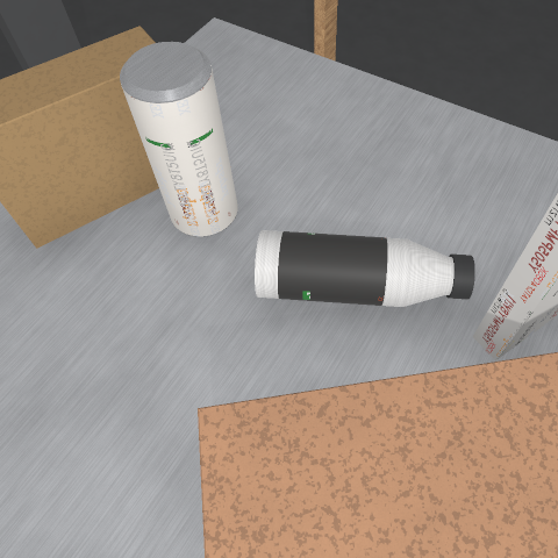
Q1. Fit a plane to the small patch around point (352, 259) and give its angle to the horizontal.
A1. 17°.

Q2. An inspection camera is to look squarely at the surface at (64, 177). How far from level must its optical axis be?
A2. 0°.

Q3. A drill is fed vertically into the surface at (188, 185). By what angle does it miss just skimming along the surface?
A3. 0°.

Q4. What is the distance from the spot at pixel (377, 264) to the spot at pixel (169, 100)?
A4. 157 millimetres.

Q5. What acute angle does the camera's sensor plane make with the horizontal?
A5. 32°.

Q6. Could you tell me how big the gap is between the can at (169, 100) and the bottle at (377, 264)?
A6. 39 millimetres.

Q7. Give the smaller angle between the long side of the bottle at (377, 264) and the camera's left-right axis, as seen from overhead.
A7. 6°.

